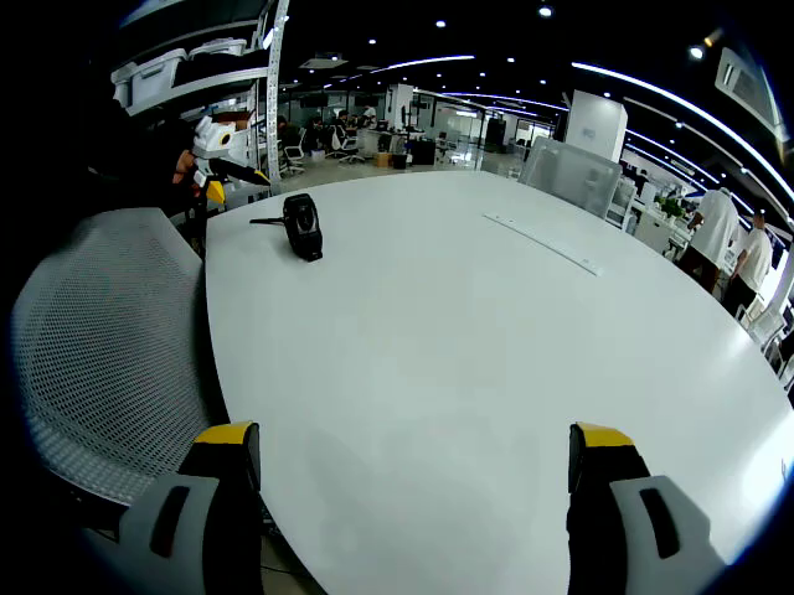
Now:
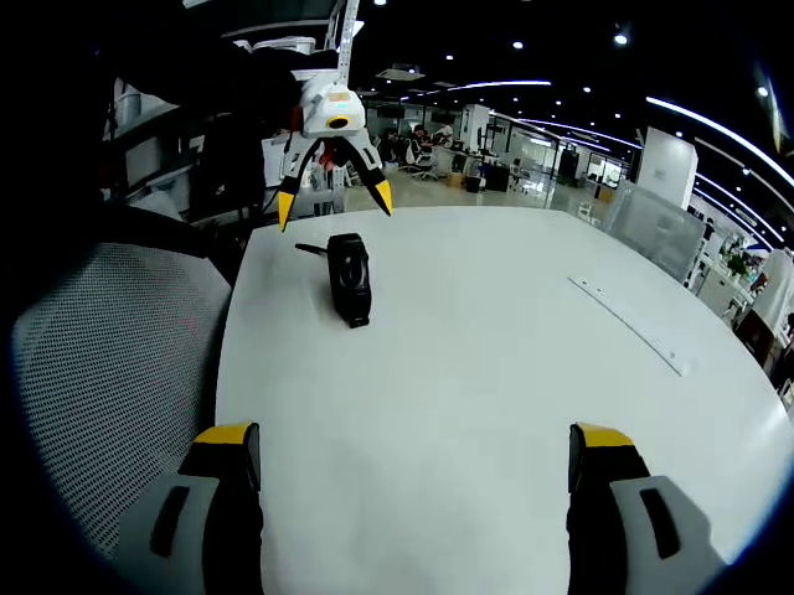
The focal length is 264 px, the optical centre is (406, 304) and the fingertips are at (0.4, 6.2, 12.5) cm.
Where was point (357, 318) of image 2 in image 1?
[313, 253]
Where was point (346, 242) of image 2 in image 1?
[299, 198]
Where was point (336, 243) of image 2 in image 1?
[291, 201]
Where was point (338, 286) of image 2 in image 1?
[295, 233]
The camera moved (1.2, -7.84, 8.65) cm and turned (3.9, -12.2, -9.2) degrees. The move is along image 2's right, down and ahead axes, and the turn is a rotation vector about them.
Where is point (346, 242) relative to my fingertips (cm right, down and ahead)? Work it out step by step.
Match in image 1: (299, 198)
Lens distortion: too large to triangulate
Estimated depth ≈ 29.7 cm
Right of the camera ≈ -7.0 cm
Down from the camera ≈ -7.2 cm
From the fingertips = (right, down, depth) - fingertips = (-7.0, -7.2, 29.7) - (0.4, 6.2, 12.5) = (-7.4, -13.4, 17.2) cm
Would closing now pinch that exact spot? no
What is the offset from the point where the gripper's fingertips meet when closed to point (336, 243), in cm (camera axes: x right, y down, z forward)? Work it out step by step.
Match in image 1: (291, 201)
Lens distortion: too large to triangulate
Estimated depth ≈ 29.9 cm
Right of the camera ≈ -8.3 cm
Down from the camera ≈ -7.2 cm
From the fingertips = (right, down, depth) - fingertips = (-8.3, -7.2, 29.9) - (0.4, 6.2, 12.5) = (-8.7, -13.4, 17.4) cm
Would closing now pinch that exact spot? no
